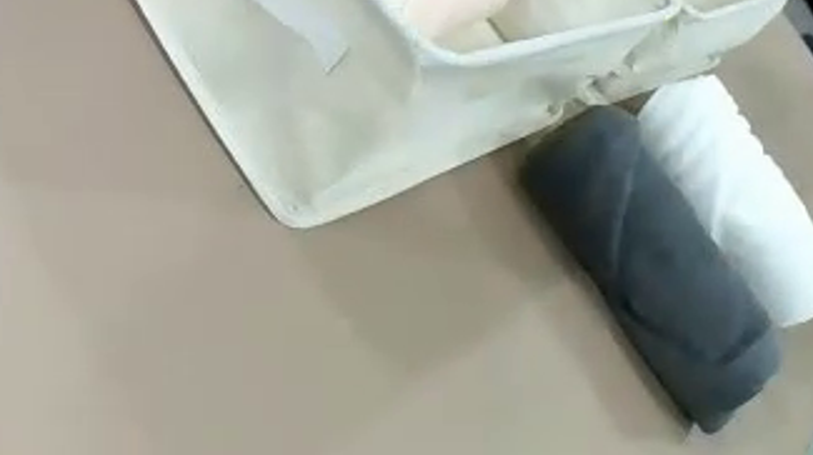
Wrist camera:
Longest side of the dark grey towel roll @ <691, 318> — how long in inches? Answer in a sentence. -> The longest measurement of the dark grey towel roll @ <691, 318> is around 8.2 inches.
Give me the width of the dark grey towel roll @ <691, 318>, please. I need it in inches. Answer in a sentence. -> The dark grey towel roll @ <691, 318> is approximately 3.0 inches in width.
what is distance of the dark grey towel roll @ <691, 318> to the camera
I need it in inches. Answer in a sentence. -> From the lens, the dark grey towel roll @ <691, 318> is about 21.9 inches away.
